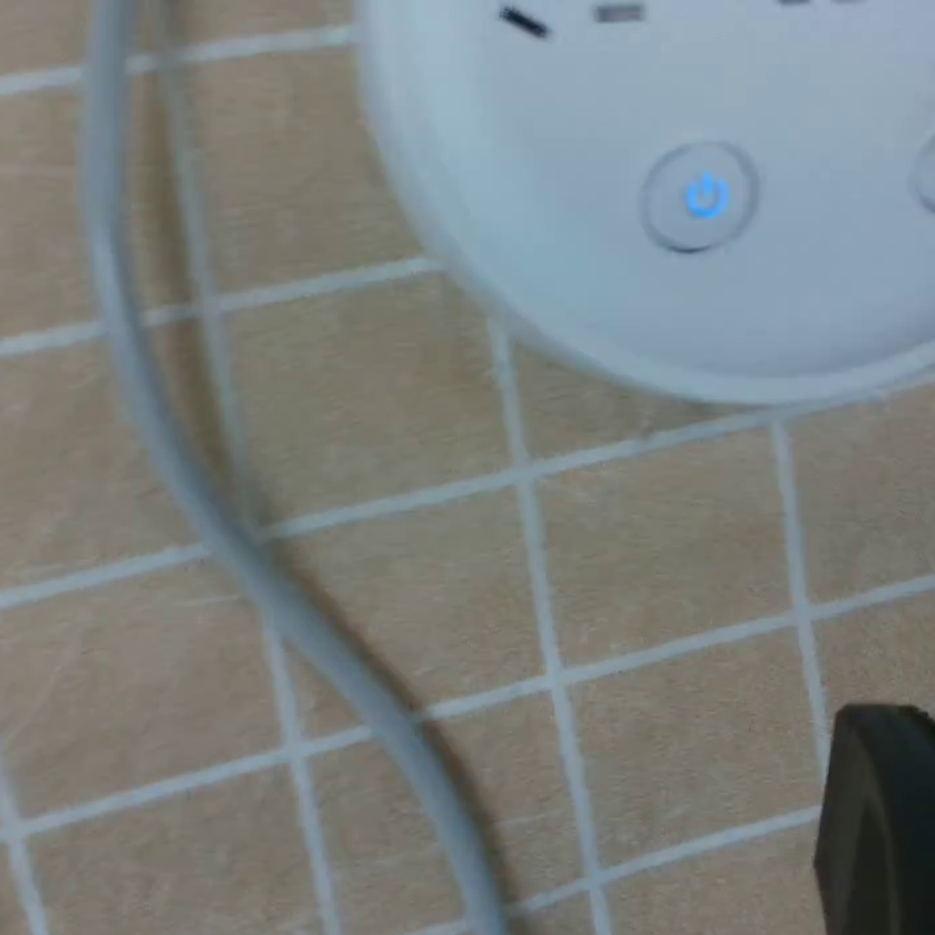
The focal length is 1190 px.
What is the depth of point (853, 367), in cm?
20.9
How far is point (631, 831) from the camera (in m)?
0.24
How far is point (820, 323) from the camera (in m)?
0.21
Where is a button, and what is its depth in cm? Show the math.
Pixel: (702, 183)
Edges: (643, 215), (755, 178)
Size in the image = √((755 − 643)² + (215 − 178)²) = 118 px
Real size ≈ 2.1 cm
Depth = focal length × real size / size in the image = 1190 × 2.1 / 118 = 21.2 cm
